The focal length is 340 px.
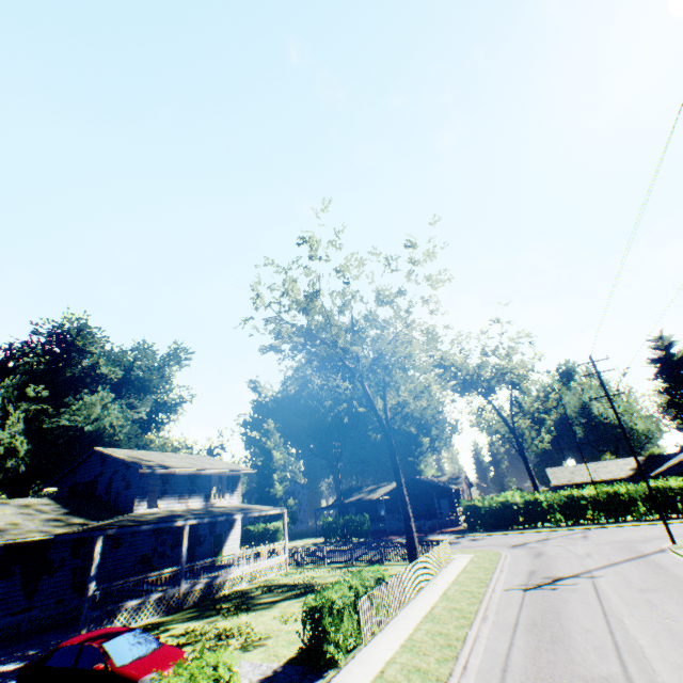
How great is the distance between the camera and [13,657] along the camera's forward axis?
1424 cm

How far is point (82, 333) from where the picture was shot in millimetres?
44062

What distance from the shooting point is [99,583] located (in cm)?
2008

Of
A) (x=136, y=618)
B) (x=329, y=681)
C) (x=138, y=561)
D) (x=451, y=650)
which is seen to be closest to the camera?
(x=329, y=681)

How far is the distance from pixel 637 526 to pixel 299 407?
55.2 metres

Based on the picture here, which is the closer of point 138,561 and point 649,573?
point 649,573

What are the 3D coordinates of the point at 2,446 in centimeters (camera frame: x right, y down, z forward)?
(-3087, 958, 3111)

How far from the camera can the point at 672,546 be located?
19.4 meters

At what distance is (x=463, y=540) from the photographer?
31672mm

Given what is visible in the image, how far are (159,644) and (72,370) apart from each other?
40.9 m

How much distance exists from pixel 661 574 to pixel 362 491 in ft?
154

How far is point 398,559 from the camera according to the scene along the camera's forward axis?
25047 mm

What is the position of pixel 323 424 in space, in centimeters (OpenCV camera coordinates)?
(-358, 1683, 6950)

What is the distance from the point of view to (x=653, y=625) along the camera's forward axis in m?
10.4

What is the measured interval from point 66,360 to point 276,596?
37.6m

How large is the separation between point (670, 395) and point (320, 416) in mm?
60410

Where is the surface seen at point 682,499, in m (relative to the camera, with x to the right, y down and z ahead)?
(20.73, 9.64, 20.77)

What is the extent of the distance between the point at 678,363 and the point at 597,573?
57310 mm

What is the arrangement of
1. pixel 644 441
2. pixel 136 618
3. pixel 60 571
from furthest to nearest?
pixel 644 441 → pixel 60 571 → pixel 136 618

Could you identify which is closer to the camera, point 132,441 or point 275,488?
point 132,441

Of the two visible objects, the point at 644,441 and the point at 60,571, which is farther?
the point at 644,441

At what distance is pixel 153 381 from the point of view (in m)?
43.8

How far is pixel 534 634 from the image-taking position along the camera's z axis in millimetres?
10758
